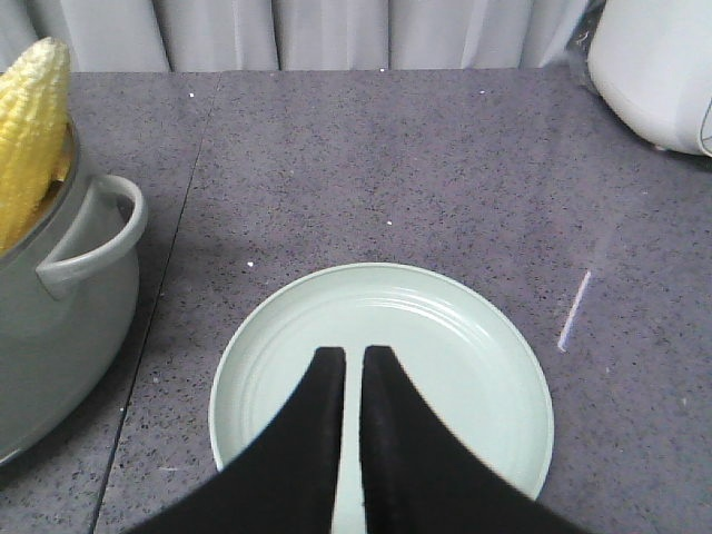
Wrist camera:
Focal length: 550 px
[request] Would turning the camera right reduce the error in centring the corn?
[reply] no
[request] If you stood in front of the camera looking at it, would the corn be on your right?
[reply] yes
